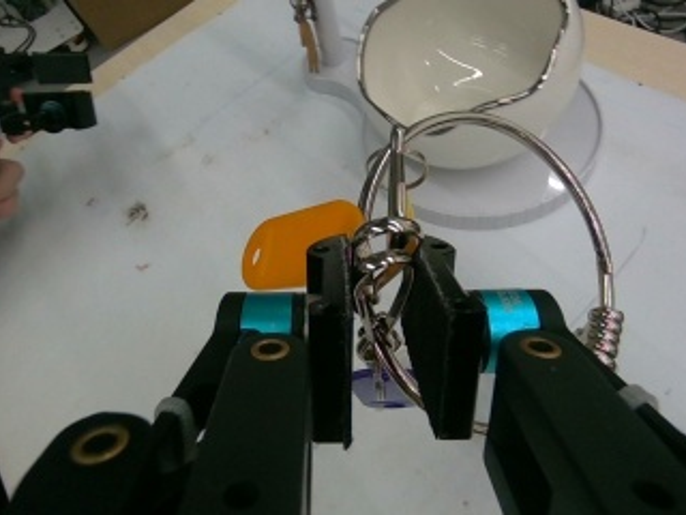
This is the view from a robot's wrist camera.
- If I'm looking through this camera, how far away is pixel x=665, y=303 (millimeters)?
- Around 266 millimeters.
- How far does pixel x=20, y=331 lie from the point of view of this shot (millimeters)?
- Around 338 millimeters.
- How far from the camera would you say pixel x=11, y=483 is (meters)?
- Around 0.282 meters.
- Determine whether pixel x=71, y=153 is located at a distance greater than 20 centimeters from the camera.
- Yes.
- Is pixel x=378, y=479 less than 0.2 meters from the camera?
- No.
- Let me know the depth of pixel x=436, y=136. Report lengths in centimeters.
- Around 26.5 centimeters.
